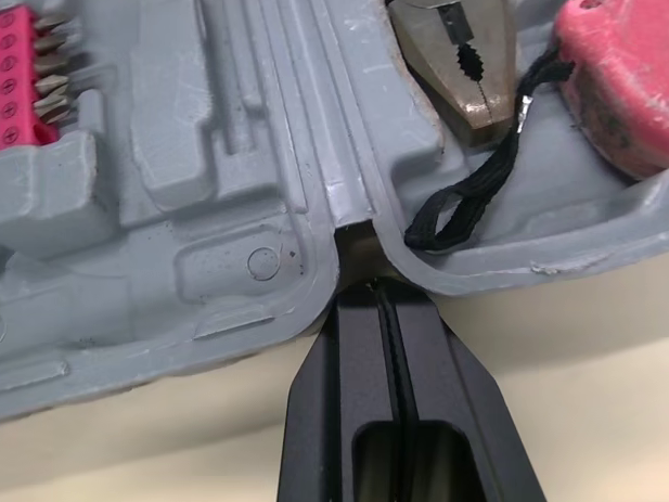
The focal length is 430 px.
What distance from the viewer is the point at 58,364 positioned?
8.9 centimetres

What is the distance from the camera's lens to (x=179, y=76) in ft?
0.35

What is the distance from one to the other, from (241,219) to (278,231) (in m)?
0.01

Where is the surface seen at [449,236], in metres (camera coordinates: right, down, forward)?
(0.024, -0.003, 0.089)

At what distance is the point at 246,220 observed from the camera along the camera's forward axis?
0.10 m

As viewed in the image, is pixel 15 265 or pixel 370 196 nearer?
pixel 370 196

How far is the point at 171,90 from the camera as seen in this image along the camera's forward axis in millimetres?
106

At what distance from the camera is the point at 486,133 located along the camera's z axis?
9.6cm

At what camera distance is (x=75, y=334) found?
0.10 m

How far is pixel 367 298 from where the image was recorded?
82 millimetres

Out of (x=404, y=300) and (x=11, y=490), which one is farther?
(x=11, y=490)

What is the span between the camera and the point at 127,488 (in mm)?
103

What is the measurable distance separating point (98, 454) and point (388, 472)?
8.3 centimetres

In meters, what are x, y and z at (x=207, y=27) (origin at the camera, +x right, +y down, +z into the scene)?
(-0.035, -0.062, 0.118)

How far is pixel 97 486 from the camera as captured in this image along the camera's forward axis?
10.4 cm

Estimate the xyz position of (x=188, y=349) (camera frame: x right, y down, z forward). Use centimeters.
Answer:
(-2.9, 2.0, 8.5)

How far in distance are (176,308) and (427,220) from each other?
62 mm

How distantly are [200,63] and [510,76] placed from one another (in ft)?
0.24

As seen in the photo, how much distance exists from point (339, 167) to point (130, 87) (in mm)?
72

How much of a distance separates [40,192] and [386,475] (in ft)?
0.32

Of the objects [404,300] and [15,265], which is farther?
[15,265]
